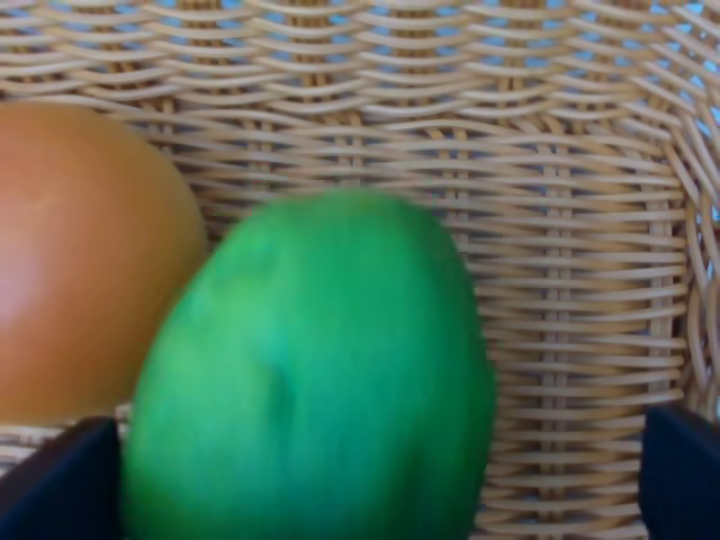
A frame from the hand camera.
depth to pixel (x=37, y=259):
11.8 centimeters
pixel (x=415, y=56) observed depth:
16.7 centimeters
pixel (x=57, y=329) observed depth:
11.9 centimeters
